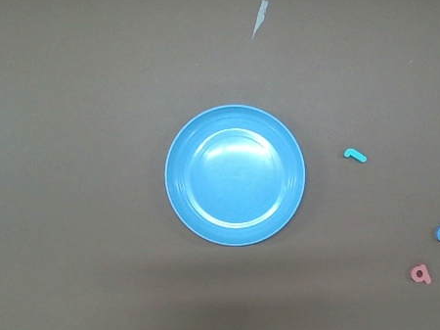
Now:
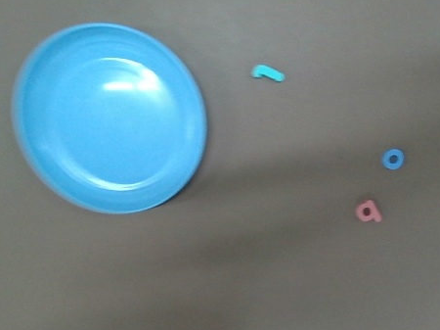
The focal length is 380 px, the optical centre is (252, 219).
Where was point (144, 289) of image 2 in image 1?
[225, 313]
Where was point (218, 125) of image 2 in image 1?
[310, 188]
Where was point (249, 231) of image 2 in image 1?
[321, 276]
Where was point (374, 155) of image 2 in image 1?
[430, 228]
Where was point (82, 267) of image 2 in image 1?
[179, 286]
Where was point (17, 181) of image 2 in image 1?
[147, 209]
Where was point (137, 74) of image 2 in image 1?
[257, 142]
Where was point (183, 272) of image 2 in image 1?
[260, 303]
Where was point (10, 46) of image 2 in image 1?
[170, 111]
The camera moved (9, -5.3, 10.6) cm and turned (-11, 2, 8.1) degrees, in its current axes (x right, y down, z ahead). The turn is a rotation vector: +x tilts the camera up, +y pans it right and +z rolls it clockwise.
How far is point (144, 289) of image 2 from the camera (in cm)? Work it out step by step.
In image 1: (225, 313)
Lens distortion: small
Corrected for the turn = (225, 313) rotated by (11, -2, -8.1) degrees = (221, 242)
Parallax in x = 221 - 144 = 77 px
Pixels from centre = 221 - 252 = -31 px
Depth = (focal length * move right - pixels from centre * move ahead) / parallax = (380 * 9 - (-31) * 10.6) / 77 = (3420 - (-328.6)) / 77 = 3748.6 / 77 = 48.7 cm
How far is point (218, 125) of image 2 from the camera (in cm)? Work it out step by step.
In image 1: (310, 188)
Lens distortion: small
Corrected for the turn = (310, 188) rotated by (11, -2, -8.1) degrees = (288, 106)
Parallax in x = 288 - 218 = 70 px
Pixels from centre = 288 - 252 = 36 px
Depth = (focal length * move right - pixels from centre * move ahead) / parallax = (380 * 9 - 36 * 10.6) / 70 = (3420 - 381.6) / 70 = 3038.4 / 70 = 43.4 cm
